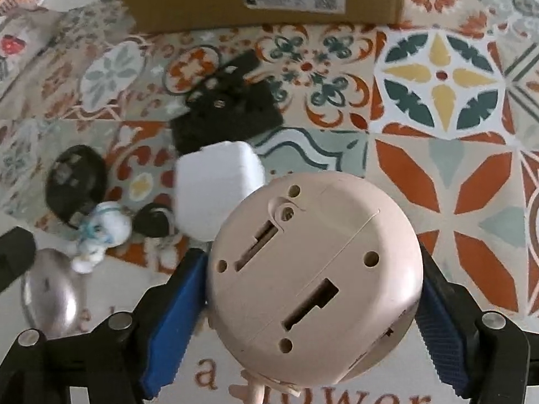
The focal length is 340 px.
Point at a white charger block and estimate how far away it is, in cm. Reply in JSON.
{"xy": [212, 178], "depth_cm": 16.5}
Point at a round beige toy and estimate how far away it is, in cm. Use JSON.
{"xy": [317, 268], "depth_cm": 9.1}
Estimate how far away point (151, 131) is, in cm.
22.5
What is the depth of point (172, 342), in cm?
7.5
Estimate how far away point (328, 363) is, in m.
0.080
